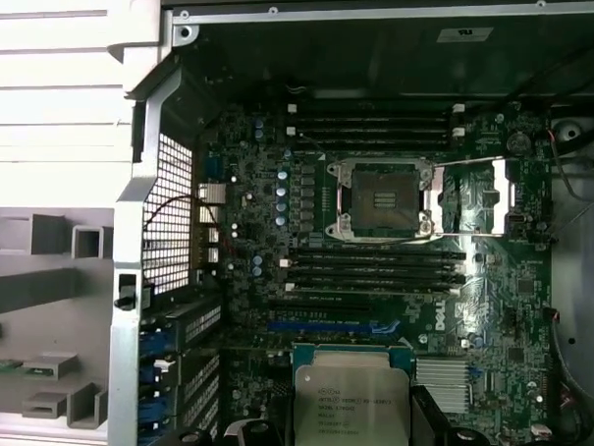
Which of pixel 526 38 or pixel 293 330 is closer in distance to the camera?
pixel 526 38

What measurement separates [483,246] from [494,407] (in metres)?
0.14

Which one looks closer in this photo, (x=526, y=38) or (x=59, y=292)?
(x=526, y=38)

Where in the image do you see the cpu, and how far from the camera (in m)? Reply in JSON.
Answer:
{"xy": [352, 403], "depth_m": 0.134}

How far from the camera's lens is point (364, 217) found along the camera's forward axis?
34.4cm

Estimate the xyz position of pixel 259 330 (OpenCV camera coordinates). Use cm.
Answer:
(-3.2, 9.1, 33.0)

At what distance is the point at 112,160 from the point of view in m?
0.39

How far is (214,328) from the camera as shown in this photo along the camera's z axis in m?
0.32

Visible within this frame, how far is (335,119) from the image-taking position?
0.35 metres

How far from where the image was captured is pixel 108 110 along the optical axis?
0.39 metres

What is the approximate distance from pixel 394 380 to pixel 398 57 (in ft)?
0.70

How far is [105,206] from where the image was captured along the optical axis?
1.281 feet

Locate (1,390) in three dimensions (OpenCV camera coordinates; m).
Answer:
(-0.297, 0.168, 0.385)

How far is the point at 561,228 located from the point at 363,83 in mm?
216

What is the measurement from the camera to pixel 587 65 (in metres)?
0.26

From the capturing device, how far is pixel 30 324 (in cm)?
38.5

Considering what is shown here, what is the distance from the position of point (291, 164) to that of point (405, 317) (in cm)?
16.9

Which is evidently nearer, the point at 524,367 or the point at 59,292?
the point at 524,367
